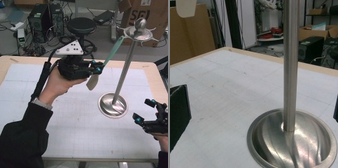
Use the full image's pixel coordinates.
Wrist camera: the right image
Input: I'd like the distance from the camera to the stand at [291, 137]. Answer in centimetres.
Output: About 25.9 centimetres from the camera.
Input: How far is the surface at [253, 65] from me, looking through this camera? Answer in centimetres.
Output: Approximately 56.7 centimetres.
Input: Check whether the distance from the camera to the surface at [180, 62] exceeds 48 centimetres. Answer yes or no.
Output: yes
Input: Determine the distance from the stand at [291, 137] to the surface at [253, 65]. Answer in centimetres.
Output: Looks like 35.3 centimetres.
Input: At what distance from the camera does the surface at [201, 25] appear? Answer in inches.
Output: Around 74.4 inches.
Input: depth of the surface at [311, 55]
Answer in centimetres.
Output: 179.0 centimetres or so.
